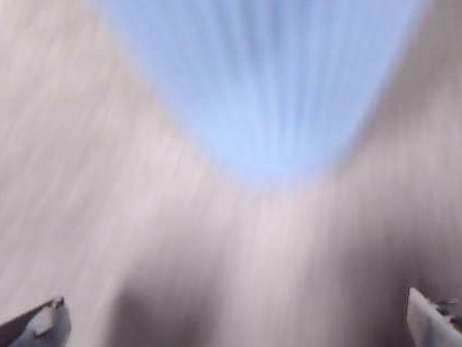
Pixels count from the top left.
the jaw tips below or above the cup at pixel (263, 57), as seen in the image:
below
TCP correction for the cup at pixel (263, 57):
right: 0.3 centimeters, then up: 6.7 centimeters
